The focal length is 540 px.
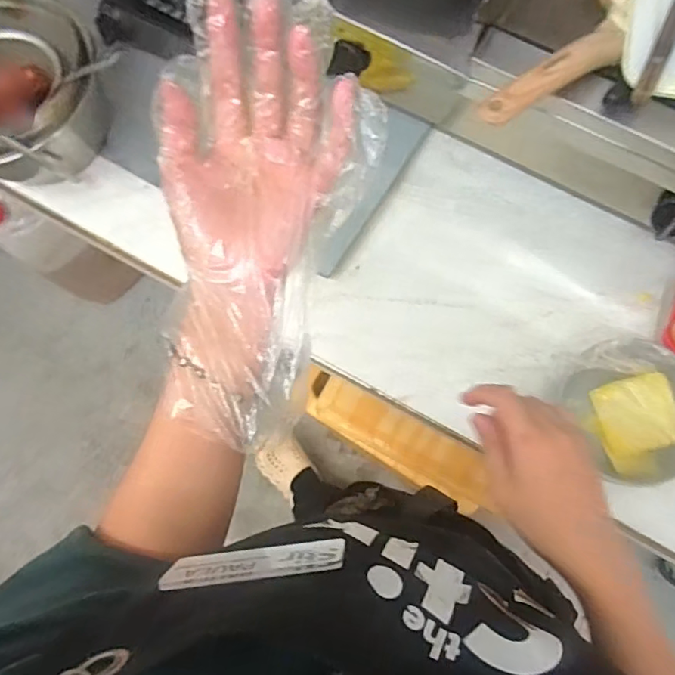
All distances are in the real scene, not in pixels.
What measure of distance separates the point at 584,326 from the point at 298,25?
462 mm

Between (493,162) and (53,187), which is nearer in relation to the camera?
(493,162)

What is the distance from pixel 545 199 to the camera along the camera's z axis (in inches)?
25.21

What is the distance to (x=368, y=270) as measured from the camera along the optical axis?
67.0cm

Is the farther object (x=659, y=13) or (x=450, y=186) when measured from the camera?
(x=450, y=186)

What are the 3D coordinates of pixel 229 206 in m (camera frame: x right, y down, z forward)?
(-0.059, -0.072, 0.320)

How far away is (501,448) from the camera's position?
0.341 meters

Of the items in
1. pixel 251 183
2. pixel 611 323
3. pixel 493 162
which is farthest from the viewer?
pixel 493 162

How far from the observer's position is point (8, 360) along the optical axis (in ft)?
4.989

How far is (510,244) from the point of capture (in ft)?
2.122

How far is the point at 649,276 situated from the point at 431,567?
1.672 ft

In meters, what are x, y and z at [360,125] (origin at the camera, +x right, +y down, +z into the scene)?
(0.015, -0.115, 0.309)

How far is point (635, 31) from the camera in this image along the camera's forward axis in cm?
47.6

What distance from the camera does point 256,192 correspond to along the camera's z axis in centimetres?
32.2

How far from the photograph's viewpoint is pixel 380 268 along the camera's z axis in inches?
26.41

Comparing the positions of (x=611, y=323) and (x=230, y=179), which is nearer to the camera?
(x=230, y=179)

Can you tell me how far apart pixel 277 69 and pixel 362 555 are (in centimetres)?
26.2

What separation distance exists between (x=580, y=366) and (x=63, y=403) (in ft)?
4.422

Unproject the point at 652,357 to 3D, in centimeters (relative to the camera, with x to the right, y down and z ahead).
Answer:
(32.9, 2.2, 52.8)

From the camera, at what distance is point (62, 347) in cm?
152.6

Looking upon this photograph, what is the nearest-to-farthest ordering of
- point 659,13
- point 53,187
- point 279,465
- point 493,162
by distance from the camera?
point 659,13 < point 493,162 < point 53,187 < point 279,465

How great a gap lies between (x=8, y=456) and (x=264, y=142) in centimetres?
135.2

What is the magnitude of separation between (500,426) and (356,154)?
19.0 cm
